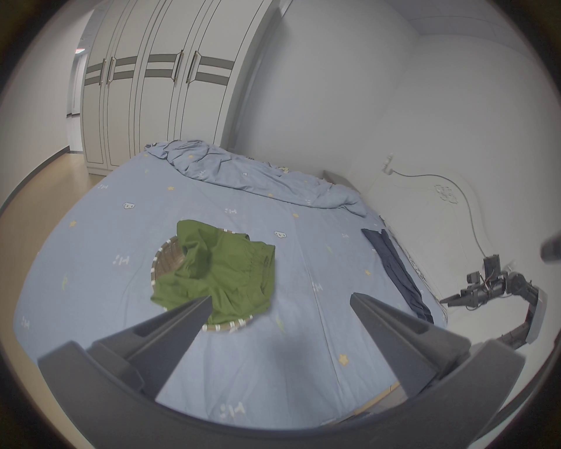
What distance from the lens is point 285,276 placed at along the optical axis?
18.61 inches

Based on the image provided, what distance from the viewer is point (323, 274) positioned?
0.540m

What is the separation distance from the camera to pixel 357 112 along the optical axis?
139.2 centimetres

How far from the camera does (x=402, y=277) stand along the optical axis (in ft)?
2.289

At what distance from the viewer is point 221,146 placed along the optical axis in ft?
3.739

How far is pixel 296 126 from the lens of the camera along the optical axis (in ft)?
4.879

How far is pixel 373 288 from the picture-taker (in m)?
0.574

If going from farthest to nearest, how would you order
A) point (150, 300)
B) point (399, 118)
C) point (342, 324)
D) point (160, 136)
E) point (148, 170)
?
point (399, 118), point (160, 136), point (148, 170), point (342, 324), point (150, 300)

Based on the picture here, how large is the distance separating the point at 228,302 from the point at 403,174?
1.627 metres

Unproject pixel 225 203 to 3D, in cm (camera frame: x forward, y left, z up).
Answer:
(64.0, 24.3, 9.5)

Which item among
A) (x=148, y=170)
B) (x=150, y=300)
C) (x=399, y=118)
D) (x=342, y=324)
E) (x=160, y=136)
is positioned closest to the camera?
(x=150, y=300)

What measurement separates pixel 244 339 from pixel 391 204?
153.6 cm

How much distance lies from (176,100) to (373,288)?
1.702m

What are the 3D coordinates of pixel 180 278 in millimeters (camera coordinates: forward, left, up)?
(252, 196, -106)

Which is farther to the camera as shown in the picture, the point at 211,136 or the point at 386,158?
the point at 386,158

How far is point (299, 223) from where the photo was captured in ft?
2.405

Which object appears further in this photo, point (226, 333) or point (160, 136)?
point (160, 136)

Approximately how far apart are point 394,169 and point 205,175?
5.303ft

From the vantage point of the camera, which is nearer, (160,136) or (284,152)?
(160,136)

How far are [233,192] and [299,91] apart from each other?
54.67 inches

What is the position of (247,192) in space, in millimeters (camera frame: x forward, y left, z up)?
(774, 173, 170)

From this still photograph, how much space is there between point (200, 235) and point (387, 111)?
2246 millimetres

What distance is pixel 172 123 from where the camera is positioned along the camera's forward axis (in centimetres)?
88.4
